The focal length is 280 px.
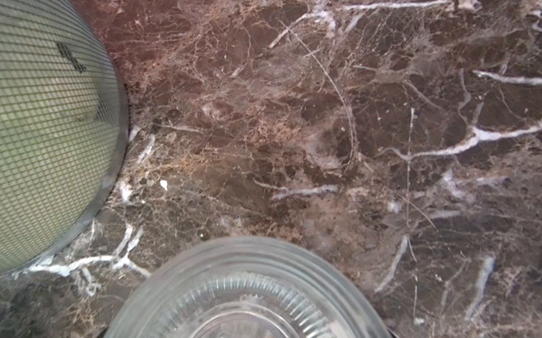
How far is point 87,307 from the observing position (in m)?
0.184

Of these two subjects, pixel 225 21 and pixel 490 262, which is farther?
pixel 225 21

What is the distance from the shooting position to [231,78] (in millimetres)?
228

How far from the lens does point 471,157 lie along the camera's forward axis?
0.216 meters

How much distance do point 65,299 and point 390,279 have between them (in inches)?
9.13

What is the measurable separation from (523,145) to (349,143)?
0.120 m

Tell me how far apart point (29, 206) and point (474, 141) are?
0.292 meters

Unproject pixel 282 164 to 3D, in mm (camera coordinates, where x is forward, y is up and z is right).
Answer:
(212, 3, 7)

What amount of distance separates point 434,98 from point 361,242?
0.117 meters

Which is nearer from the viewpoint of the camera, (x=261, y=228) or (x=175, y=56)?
(x=261, y=228)

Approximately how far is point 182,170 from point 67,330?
0.445ft

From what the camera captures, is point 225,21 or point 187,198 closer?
point 187,198

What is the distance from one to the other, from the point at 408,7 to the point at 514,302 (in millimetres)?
214

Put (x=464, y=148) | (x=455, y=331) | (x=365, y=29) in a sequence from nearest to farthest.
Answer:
1. (x=455, y=331)
2. (x=464, y=148)
3. (x=365, y=29)

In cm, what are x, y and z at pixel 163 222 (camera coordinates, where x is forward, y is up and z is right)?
(20.0, -3.8, -8.2)

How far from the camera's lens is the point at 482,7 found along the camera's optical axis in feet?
0.804

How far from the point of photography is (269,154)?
0.214m

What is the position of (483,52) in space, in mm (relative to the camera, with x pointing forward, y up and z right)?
(236, 83, 161)

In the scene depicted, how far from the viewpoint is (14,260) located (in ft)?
0.523

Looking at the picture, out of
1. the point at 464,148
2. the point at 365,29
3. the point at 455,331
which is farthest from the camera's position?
the point at 365,29

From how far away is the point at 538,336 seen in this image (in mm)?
190

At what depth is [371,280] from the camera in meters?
0.194

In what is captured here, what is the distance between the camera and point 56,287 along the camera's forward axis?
0.186 meters
